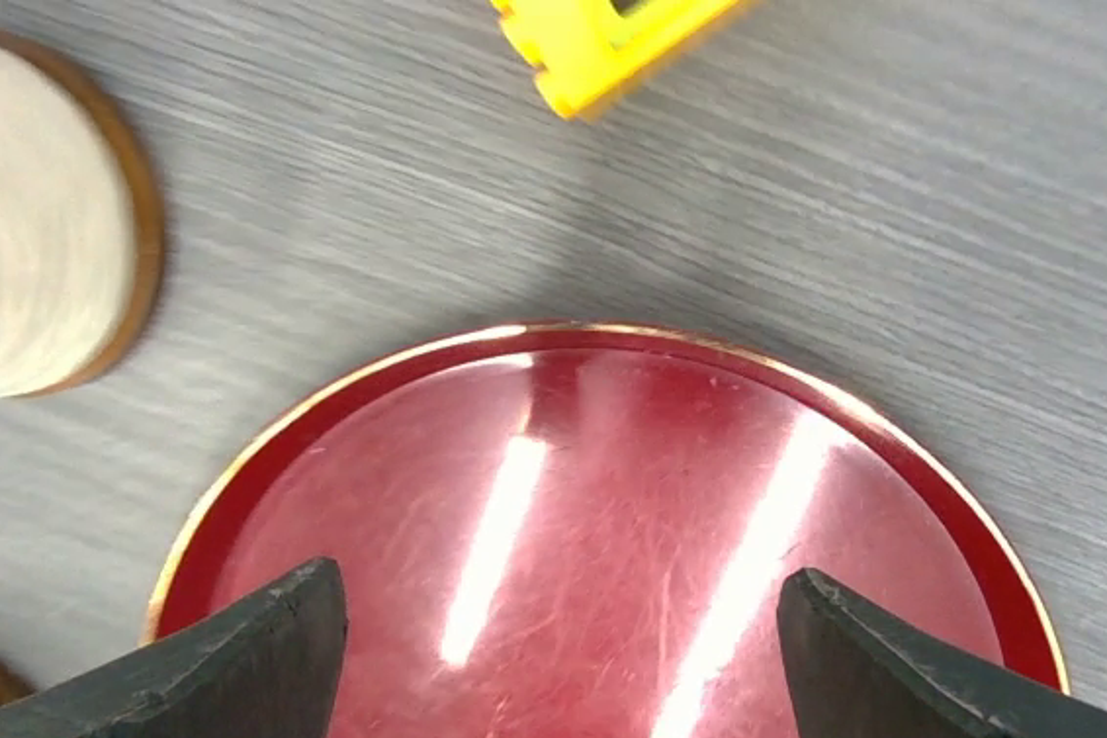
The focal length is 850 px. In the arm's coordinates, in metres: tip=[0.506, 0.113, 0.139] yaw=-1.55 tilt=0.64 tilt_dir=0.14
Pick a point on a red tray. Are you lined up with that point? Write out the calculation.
Red tray: at (566, 484)
Going straight down, the gripper lands at: (597, 446)
Offset right in the picture: about -0.009 m
Offset up in the picture: about -0.013 m
Picture right, in the arm's axes = (cos(yaw), sin(yaw)) = (cos(-1.55), sin(-1.55)) = (0.021, -1.000)
Picture up, in the arm's axes = (-sin(yaw), cos(yaw)) = (1.000, 0.021)
Move = offset right * picture right + offset up * picture up = -0.009 * (0.021, -1.000) + (-0.013) * (1.000, 0.021) = (-0.013, 0.009) m
New position = tip + move = (0.506, 0.113) + (-0.013, 0.009) = (0.493, 0.122) m
Length of the move = sqrt((-0.013)^2 + 0.009^2) = 0.016 m
Lined up (within 0.02 m)? 0.016 < 0.02, so yes
